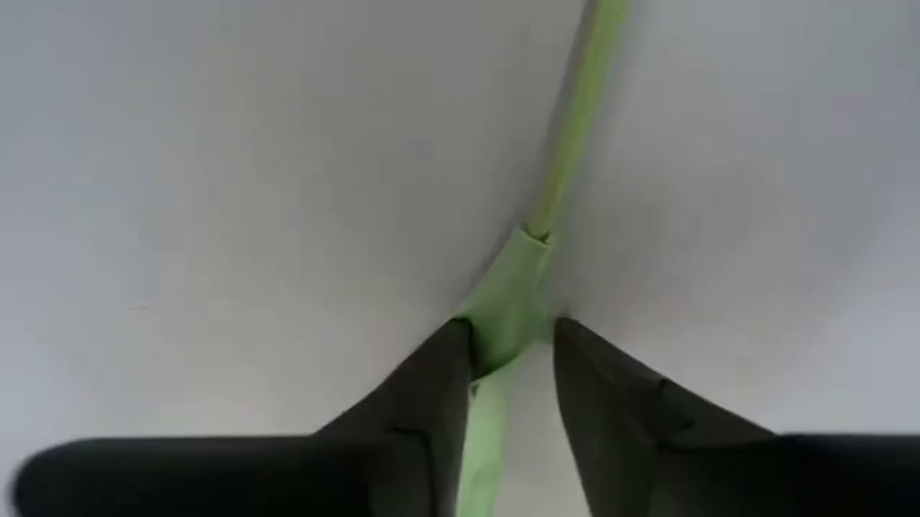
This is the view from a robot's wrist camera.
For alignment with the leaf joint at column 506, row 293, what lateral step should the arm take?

2 mm to the left.

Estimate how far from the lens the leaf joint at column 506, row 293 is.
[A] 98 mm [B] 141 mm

[A]

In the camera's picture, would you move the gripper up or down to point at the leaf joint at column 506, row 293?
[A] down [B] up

[B]

